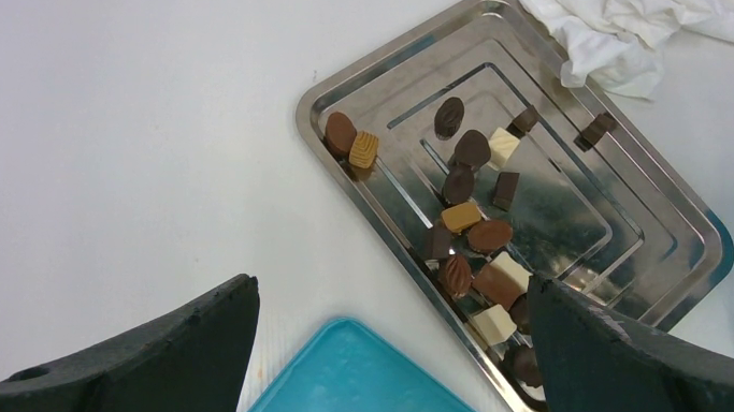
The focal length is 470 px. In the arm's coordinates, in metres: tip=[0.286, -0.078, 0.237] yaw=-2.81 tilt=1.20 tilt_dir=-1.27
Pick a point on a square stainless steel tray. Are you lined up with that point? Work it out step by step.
Square stainless steel tray: pixel (619, 233)
Going straight down, the gripper lands at: (368, 335)
Gap right in the image ≈ 0.222 m
Gap up in the image ≈ 0.089 m
Image right, in the arm's axes = (cos(yaw), sin(yaw)) = (cos(-2.81), sin(-2.81)) = (-0.946, -0.326)
Image up, in the arm's axes = (-sin(yaw), cos(yaw)) = (0.326, -0.946)
Move = gap right × image right + gap up × image up = 0.222 × (-0.946, -0.326) + 0.089 × (0.326, -0.946) = (-0.181, -0.157) m
Target = tip + move = (0.286, -0.078) + (-0.181, -0.157) = (0.105, -0.235) m
Length of the move = √((-0.181)² + (-0.157)²) = 0.240 m
Lined up (within 0.02 m)? 0.240 ≥ 0.02, so no
